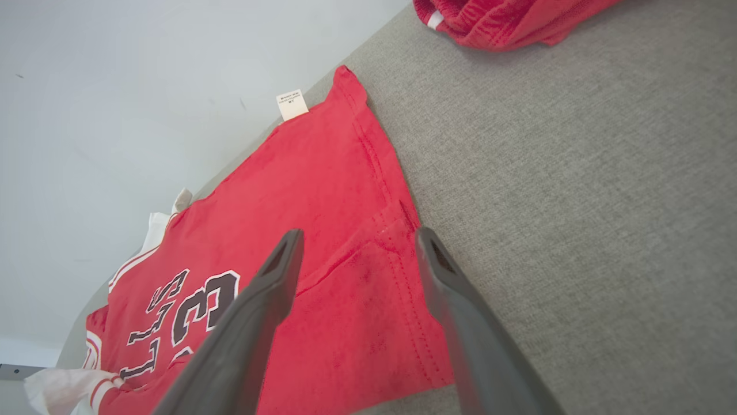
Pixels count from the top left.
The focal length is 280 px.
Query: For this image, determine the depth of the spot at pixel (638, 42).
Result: 5.0 inches.
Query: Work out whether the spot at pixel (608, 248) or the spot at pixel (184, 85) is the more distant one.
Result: The spot at pixel (184, 85).
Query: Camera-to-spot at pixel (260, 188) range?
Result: 10.6 inches.
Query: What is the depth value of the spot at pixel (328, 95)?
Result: 10.8 inches.
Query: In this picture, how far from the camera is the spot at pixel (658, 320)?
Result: 3.5 inches.
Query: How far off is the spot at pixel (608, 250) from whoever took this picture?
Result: 4.1 inches.
